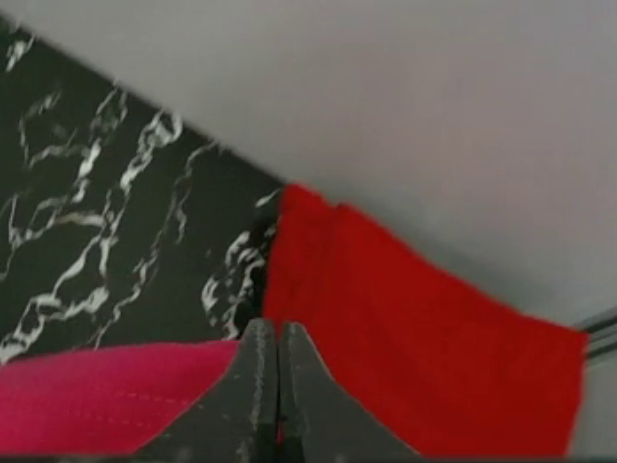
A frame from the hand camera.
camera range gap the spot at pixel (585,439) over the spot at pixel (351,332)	10.6 cm
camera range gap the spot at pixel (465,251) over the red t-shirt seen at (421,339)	11.3 cm
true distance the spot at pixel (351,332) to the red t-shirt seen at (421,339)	5.7 cm
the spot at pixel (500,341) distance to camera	52.8 cm
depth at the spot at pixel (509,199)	55.3 cm
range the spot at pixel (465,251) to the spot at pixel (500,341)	11.6 cm
